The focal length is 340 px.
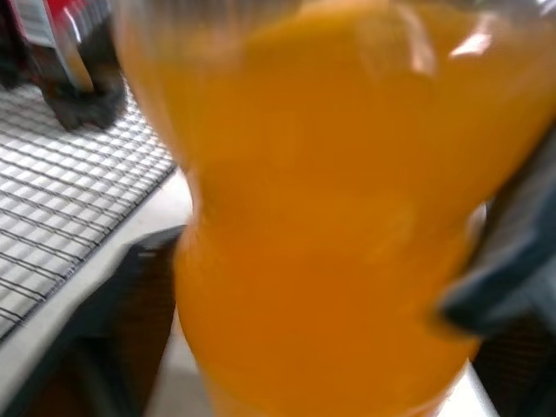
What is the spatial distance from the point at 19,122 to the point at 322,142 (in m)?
0.324

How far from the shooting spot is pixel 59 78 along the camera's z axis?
0.791ft

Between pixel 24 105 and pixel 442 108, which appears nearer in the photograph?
pixel 442 108

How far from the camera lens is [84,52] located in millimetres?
231

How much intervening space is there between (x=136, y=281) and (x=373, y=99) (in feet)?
0.181

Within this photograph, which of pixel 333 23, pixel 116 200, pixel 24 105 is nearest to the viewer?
pixel 333 23

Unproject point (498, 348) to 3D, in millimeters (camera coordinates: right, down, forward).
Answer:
(44, 28, 68)

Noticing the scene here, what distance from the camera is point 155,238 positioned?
3.13 inches

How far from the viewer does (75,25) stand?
0.220 m

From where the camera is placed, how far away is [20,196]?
223mm

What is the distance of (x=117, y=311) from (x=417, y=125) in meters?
0.062

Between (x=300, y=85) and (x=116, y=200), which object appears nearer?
(x=300, y=85)

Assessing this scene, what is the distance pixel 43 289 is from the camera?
175 millimetres

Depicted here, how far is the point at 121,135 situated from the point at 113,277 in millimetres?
252

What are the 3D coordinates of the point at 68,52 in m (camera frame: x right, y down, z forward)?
(-0.140, -0.105, 0.226)

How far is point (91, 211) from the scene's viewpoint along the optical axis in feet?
0.720

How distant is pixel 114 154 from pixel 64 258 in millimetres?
104

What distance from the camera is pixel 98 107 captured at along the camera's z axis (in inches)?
10.24

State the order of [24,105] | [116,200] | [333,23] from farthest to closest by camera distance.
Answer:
[24,105] → [116,200] → [333,23]

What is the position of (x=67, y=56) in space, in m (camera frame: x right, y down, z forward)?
(-0.141, -0.103, 0.228)

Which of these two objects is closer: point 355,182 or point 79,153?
point 355,182

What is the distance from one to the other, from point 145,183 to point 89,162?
51 mm

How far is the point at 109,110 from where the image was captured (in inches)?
10.55
